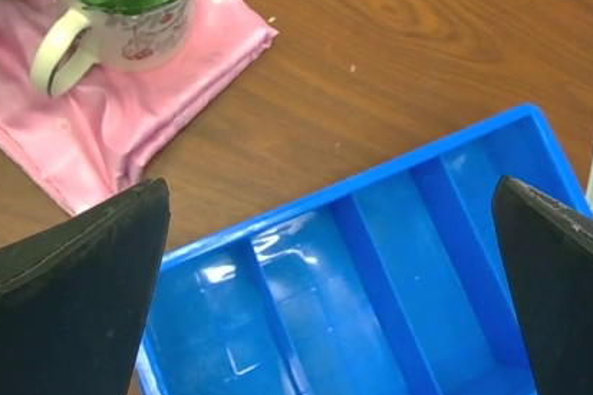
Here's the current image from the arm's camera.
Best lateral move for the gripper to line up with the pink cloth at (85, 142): left.
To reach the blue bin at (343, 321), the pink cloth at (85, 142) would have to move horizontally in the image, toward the right.
